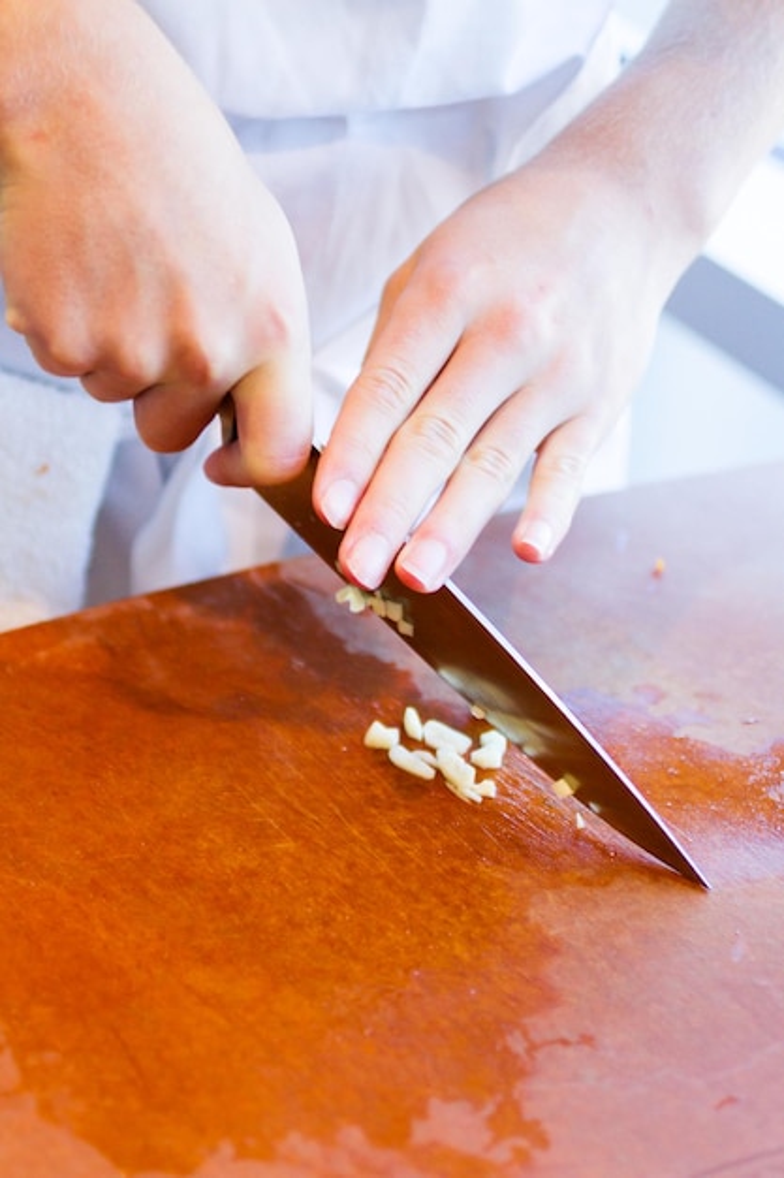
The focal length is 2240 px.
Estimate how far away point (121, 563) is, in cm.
104.8
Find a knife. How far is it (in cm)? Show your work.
Pixel: (489, 680)
Edge pixels: (222, 424), (707, 883)
Apparent span = sqrt((707 - 222)^2 + (883 - 424)^2) = 668 px
Actual span: about 23.0 cm
Depth = focal length * actual span / apparent span = 2240 * 23.0 / 668 = 77.1 cm
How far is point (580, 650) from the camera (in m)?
0.870
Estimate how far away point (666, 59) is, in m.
0.919
